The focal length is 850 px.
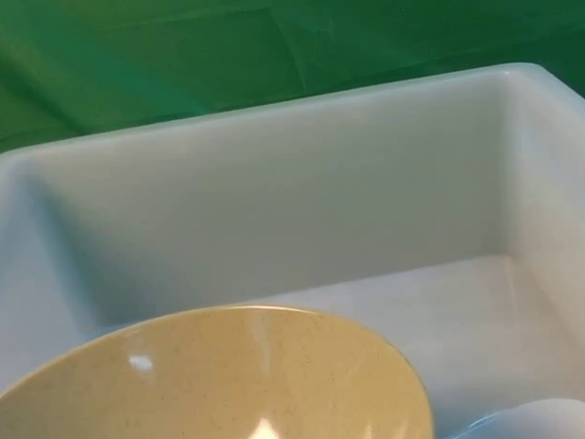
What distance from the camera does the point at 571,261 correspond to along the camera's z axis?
0.552m

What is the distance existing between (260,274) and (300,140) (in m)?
0.115

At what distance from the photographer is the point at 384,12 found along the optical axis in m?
0.661

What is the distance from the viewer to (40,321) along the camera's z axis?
0.589 meters

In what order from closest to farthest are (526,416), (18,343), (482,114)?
1. (526,416)
2. (18,343)
3. (482,114)

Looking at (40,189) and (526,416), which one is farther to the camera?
(40,189)

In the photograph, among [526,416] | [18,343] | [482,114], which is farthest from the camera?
[482,114]

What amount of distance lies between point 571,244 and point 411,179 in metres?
0.148

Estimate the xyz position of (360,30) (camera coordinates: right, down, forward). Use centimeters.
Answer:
(5.3, -14.7, 66.8)

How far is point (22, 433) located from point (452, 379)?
263mm

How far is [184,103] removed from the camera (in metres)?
0.690

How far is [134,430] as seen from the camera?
43.8cm

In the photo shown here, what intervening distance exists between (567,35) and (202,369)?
16.20 inches

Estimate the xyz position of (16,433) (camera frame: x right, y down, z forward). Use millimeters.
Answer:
(-129, 101, 414)

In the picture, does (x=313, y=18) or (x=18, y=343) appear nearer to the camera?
(x=18, y=343)

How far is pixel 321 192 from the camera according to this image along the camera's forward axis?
0.654 meters

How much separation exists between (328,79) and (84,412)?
1.147 feet

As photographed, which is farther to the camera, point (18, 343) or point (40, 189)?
point (40, 189)

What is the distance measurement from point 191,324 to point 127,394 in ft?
0.157

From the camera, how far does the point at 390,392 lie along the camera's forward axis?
392 mm

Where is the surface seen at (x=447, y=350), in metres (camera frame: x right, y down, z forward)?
(0.106, 0.090, 0.576)

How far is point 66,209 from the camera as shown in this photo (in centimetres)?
64.9

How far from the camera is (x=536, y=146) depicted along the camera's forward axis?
600 mm
